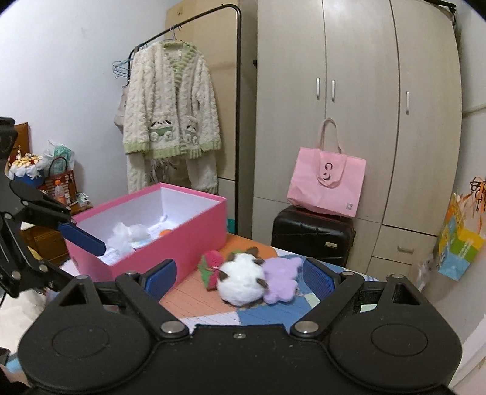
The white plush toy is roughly 0.075 m across.
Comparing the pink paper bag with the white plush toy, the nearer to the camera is the white plush toy.
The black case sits 0.936 m from the camera.
